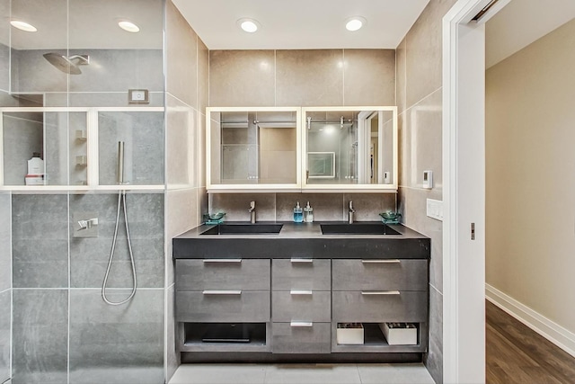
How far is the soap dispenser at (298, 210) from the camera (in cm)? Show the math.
Edges: (298, 201), (298, 223)
Real size: about 18.5 cm
Apparent size = 223 - 201 = 22 px
Focal length: about 260 px
Depth = focal length * real size / apparent size = 260 * 18.5 / 22 = 218.6 cm
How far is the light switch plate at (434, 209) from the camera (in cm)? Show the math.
Edges: (434, 199), (434, 219)
Real size: about 12.2 cm
Apparent size = 219 - 199 = 20 px
Depth = focal length * real size / apparent size = 260 * 12.2 / 20 = 158.6 cm
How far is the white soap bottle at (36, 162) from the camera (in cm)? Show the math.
Edges: (35, 152), (35, 175)
Real size: about 13.9 cm
Apparent size = 175 - 152 = 23 px
Depth = focal length * real size / apparent size = 260 * 13.9 / 23 = 157.1 cm
